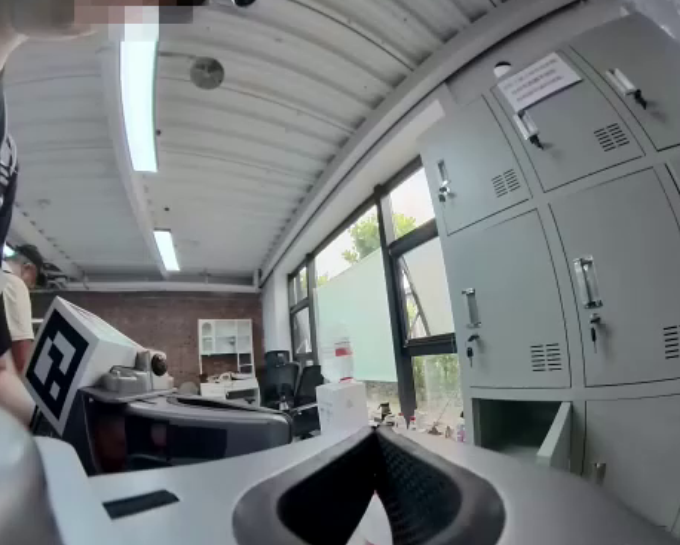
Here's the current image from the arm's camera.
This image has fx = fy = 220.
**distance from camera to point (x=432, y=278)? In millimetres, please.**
1559 millimetres

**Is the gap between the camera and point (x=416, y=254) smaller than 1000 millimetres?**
no

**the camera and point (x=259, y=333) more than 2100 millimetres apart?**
yes

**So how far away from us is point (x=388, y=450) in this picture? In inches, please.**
3.2 inches

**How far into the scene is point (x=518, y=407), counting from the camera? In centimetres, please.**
57.5 centimetres

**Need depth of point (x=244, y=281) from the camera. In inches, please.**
179.9 inches

